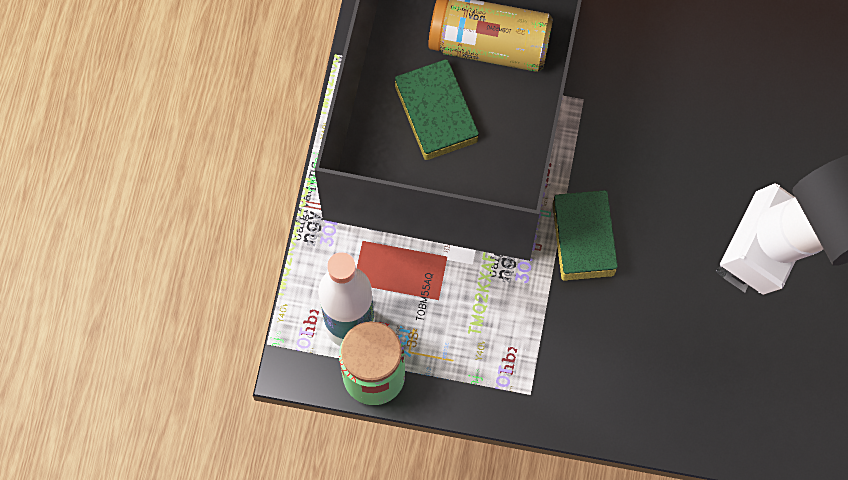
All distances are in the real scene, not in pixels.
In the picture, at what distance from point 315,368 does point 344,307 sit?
16.4 centimetres

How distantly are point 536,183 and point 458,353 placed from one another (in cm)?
23.8

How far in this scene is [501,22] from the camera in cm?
204.8

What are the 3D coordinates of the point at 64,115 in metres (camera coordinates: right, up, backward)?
(-0.656, 0.227, -3.028)

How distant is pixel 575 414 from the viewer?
6.460 ft

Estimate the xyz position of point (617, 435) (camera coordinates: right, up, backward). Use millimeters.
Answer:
(229, -231, -1961)

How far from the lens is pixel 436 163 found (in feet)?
6.78

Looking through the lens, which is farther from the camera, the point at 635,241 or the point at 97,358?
the point at 97,358

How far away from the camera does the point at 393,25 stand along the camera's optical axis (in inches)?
83.77

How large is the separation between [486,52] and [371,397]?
45.8cm

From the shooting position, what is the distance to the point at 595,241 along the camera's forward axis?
2002 millimetres

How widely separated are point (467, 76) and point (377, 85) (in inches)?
4.52

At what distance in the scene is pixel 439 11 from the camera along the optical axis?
6.745 feet

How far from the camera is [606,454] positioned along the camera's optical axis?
6.409ft

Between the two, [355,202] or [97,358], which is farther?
[97,358]

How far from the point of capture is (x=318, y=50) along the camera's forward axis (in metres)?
3.07

